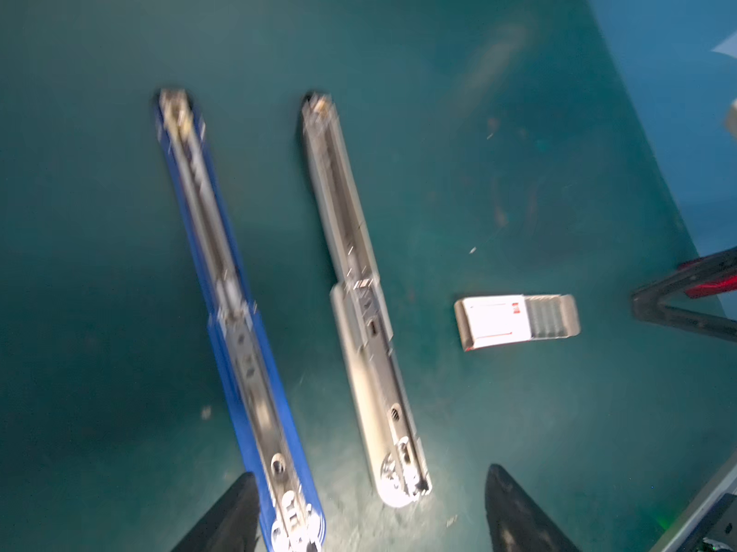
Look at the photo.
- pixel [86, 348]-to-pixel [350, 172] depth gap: 0.070m
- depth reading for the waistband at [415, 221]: no waistband visible
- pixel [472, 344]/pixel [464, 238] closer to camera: pixel [472, 344]
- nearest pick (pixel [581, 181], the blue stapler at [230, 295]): the blue stapler at [230, 295]
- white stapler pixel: [354, 286]
